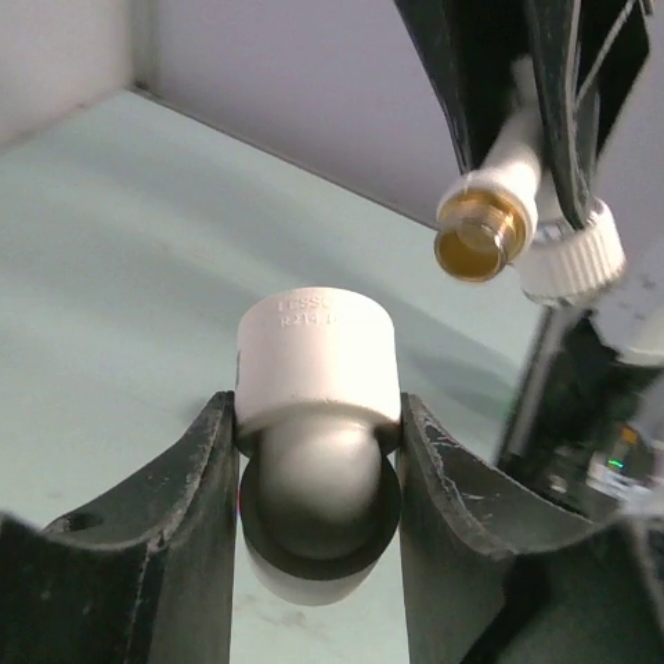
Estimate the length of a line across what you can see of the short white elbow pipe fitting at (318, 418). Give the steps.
True size ≈ 6.6 cm
Opposite edges: (318, 288), (318, 603)
Size in the image = 603 - 288 = 315 px
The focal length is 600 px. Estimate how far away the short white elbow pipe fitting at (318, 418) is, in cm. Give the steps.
Distance from the camera = focal length · true size / size in the image = 600 · 6.6 / 315 = 12.6 cm
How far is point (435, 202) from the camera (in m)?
0.900
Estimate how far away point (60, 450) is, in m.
0.512
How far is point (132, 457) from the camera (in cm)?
52.1
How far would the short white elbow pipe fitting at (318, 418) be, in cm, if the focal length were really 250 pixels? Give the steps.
Distance from the camera = focal length · true size / size in the image = 250 · 6.6 / 315 = 5.2 cm
